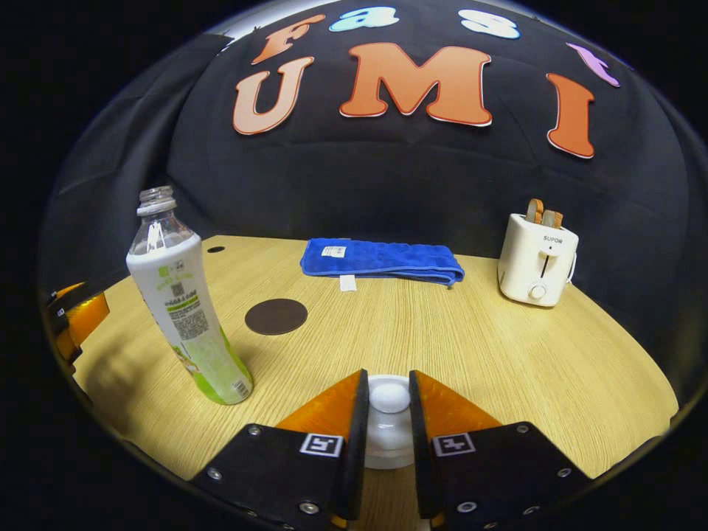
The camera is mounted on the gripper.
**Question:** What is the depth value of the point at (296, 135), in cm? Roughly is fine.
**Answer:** Depth: 57 cm.

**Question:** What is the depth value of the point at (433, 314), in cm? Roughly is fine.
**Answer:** Depth: 37 cm.

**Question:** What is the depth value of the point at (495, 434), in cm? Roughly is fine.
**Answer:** Depth: 6 cm.

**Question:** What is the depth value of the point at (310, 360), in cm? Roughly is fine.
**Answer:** Depth: 26 cm.

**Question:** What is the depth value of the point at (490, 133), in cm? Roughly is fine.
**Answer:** Depth: 44 cm.

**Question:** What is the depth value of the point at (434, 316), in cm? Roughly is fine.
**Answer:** Depth: 36 cm.

